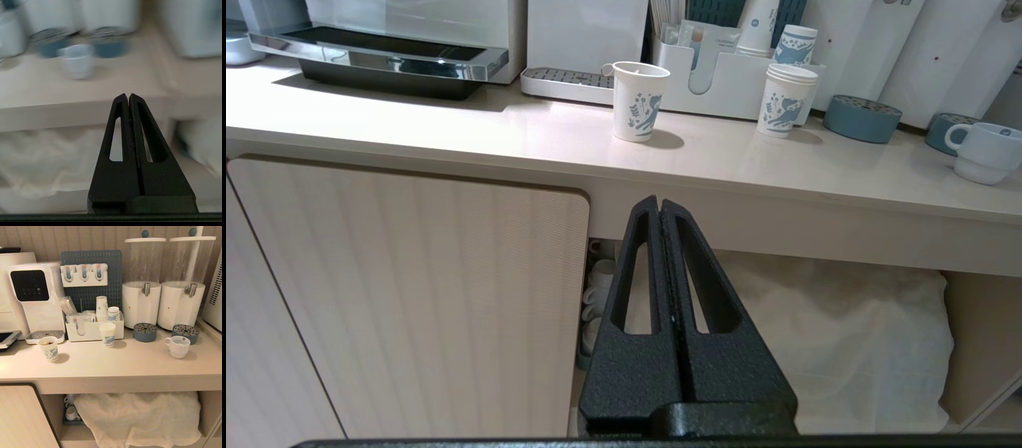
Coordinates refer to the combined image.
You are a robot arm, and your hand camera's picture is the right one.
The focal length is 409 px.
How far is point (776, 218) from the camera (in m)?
0.525
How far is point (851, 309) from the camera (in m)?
0.788
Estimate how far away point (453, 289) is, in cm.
55.7
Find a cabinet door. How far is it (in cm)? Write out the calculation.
Position in the image: (406, 291)
Edge pixels: (284, 294), (575, 325)
Size in the image = √((575 − 284)² + (325 − 294)²) = 293 px
Actual size ≈ 40.3 cm
Depth = focal length × actual size ÷ size in the image = 409 × 40.3 ÷ 293 = 56.3 cm
